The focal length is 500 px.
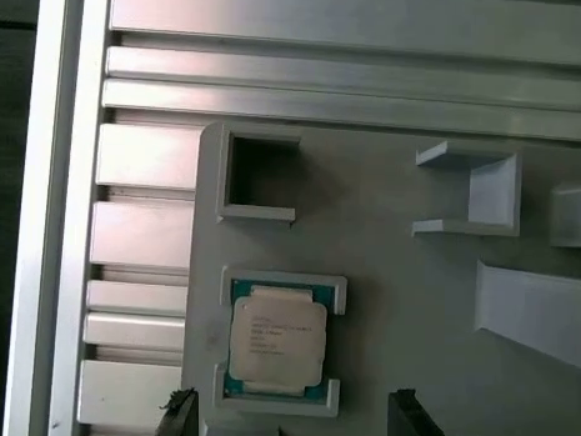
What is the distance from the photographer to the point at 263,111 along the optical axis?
251mm

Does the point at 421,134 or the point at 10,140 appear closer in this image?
the point at 421,134

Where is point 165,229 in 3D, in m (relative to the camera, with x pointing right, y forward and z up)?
(-0.063, 0.247, -0.006)

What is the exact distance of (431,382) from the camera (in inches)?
9.73

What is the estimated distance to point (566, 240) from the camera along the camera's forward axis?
0.241m

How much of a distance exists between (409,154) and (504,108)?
57mm

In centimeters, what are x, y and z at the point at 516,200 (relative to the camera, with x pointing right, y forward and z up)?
(9.4, 21.0, 0.7)

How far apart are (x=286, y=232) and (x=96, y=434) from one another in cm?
13.9

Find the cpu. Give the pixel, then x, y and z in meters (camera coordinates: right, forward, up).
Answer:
[276,336], at (-0.006, 0.227, -0.054)

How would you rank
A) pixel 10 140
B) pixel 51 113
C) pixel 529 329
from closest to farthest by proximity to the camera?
pixel 529 329, pixel 51 113, pixel 10 140

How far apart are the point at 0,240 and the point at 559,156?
3.687 feet

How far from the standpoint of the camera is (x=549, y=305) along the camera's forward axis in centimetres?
19.3

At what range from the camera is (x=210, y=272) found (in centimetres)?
24.1

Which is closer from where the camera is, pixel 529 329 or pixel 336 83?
pixel 529 329

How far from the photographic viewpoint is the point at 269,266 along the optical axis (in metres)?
0.243

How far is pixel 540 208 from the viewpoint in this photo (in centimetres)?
25.3

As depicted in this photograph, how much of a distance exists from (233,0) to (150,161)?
0.093 m

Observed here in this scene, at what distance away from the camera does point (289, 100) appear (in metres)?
0.252
